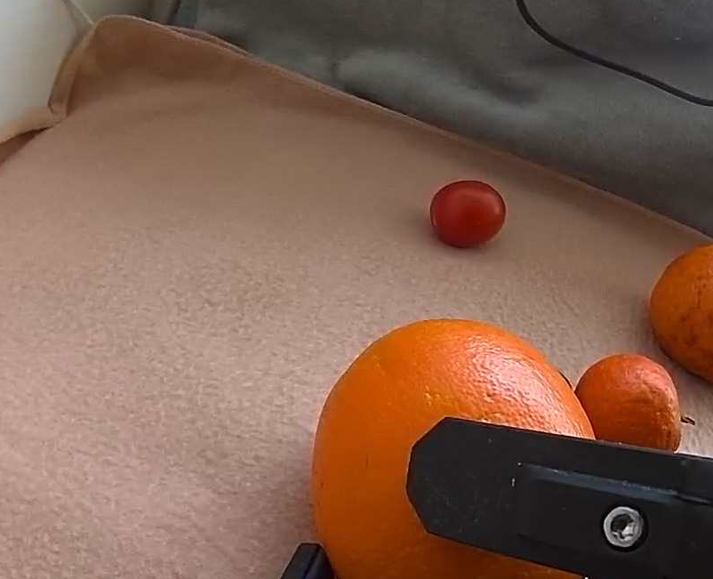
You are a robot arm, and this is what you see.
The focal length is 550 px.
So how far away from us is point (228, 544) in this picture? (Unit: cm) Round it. 12 cm.
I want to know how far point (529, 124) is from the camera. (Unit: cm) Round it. 29 cm.
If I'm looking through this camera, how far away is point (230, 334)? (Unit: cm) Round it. 17 cm.
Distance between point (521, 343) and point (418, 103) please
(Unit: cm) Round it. 23 cm.
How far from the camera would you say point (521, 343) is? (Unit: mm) 115 mm.
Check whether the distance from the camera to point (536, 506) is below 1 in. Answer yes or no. No.
